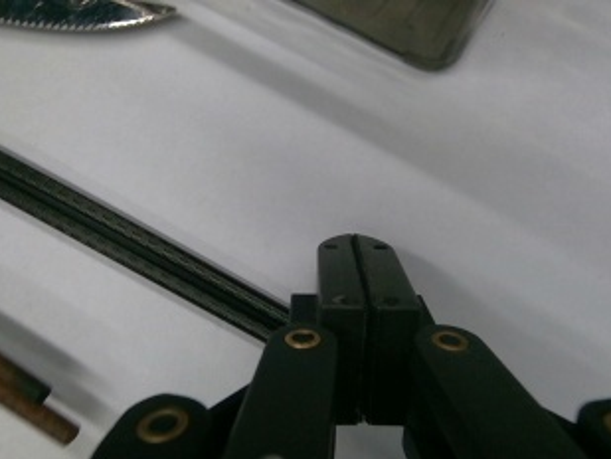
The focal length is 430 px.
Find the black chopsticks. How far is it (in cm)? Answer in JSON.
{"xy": [87, 224], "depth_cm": 11.7}
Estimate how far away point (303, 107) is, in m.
0.126
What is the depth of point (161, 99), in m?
0.127
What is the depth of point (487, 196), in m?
0.117
